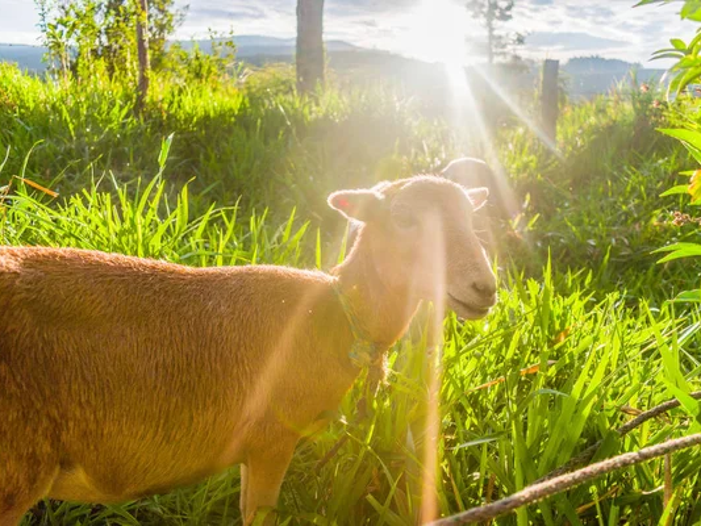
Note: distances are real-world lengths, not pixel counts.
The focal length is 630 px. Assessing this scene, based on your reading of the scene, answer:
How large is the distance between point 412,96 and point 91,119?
17.6 feet

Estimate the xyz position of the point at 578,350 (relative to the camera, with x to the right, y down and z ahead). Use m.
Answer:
(1.07, 0.41, 2.94)

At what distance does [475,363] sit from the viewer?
3.03m

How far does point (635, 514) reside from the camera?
221 cm

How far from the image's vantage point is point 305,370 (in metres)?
2.34

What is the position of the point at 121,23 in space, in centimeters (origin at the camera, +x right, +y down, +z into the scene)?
(-301, -316, 838)

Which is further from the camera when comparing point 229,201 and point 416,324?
point 229,201

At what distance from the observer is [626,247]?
20.6ft

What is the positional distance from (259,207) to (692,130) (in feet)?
17.7

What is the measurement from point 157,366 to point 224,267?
548mm

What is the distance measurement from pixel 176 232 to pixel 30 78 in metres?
5.92

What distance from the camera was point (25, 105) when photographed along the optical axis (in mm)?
6872

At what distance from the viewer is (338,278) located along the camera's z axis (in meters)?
2.59

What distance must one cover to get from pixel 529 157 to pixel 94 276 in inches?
284

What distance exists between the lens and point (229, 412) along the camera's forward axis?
2156mm

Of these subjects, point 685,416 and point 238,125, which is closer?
point 685,416

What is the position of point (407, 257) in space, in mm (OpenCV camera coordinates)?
(233, -24, 2595)

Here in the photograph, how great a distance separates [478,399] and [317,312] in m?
0.99

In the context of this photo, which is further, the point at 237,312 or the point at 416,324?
the point at 416,324

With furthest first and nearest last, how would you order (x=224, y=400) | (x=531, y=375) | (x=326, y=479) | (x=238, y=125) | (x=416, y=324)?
(x=238, y=125)
(x=416, y=324)
(x=531, y=375)
(x=326, y=479)
(x=224, y=400)

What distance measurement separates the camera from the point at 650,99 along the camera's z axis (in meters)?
9.29

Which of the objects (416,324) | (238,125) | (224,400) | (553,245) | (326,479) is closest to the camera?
(224,400)

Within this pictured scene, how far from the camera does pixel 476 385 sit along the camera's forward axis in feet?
9.69
